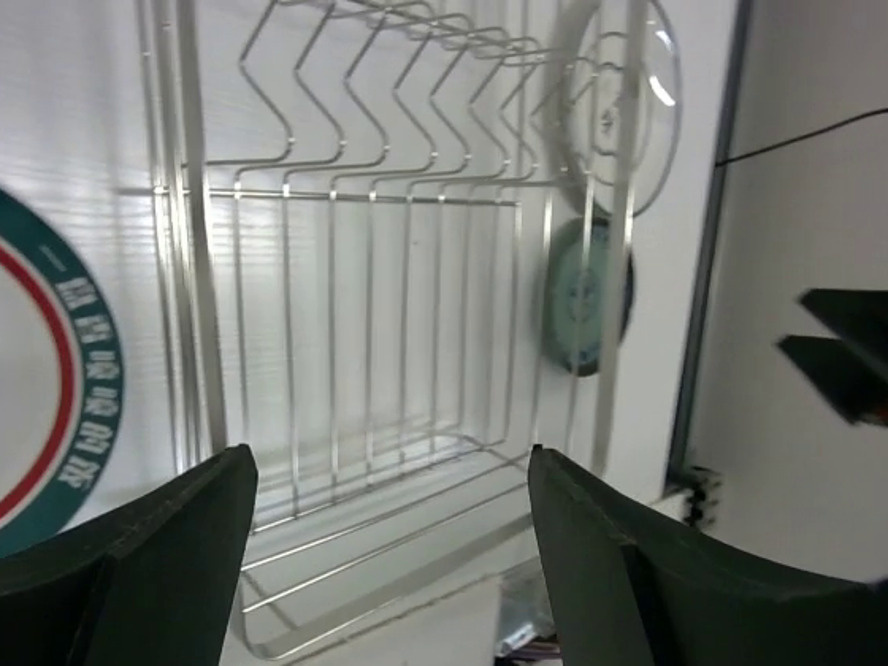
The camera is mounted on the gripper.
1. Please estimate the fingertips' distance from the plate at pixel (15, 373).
Approximately 223 mm
